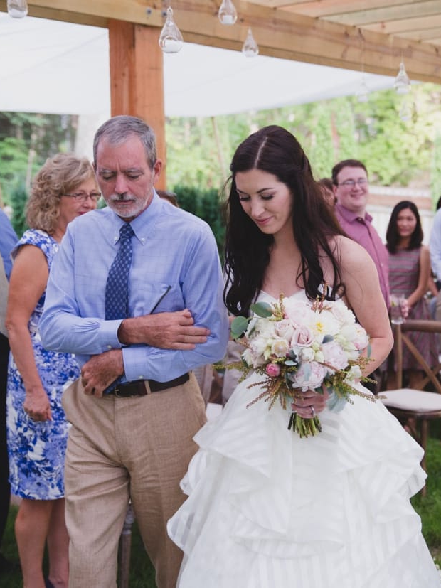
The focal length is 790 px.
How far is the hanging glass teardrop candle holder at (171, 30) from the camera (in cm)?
448.4
